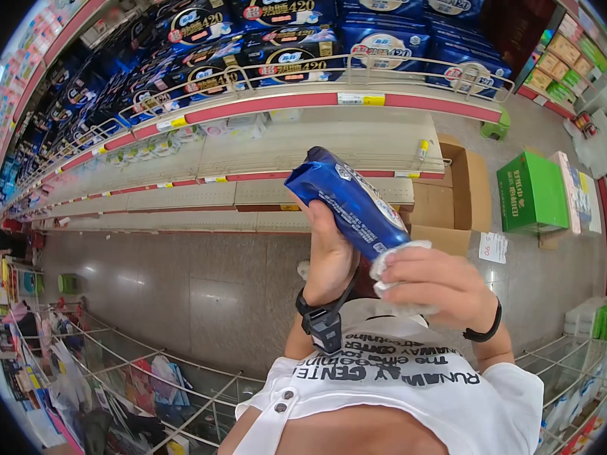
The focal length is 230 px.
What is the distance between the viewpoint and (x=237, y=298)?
4.687 ft

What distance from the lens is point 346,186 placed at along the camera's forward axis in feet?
0.595

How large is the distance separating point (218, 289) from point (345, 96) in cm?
144.3

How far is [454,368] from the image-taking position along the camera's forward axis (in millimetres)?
197

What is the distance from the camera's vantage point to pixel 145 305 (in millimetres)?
1470

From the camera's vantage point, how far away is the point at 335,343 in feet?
0.775

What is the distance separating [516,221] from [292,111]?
163.5 cm

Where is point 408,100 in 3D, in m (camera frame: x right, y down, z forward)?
(0.176, -0.215, 0.321)

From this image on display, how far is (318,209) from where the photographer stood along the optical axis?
195 mm

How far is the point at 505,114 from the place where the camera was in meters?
1.104

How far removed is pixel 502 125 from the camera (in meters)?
1.187

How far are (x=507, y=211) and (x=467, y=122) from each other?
2.584 feet

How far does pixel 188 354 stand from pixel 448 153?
2.375 m

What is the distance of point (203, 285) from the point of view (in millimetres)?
1476

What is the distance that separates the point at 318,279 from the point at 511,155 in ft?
7.182

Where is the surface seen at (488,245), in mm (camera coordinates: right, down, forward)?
(1306, 132, 1254)

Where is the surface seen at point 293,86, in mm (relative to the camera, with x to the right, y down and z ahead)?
(-18, -237, 341)
